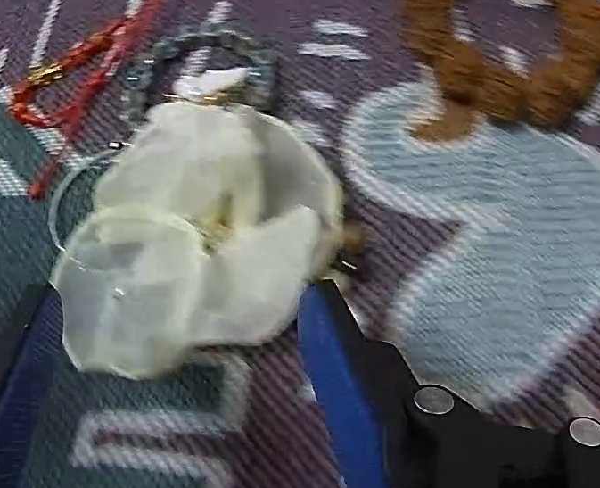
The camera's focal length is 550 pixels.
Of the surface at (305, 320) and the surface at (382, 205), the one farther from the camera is the surface at (382, 205).
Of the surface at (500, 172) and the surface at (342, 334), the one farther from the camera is the surface at (500, 172).
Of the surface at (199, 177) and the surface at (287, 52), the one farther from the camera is the surface at (287, 52).
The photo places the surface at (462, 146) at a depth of eighteen centimetres.
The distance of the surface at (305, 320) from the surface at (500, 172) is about nine centimetres.
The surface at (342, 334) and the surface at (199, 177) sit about eight centimetres from each other.
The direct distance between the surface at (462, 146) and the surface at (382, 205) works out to four centimetres.
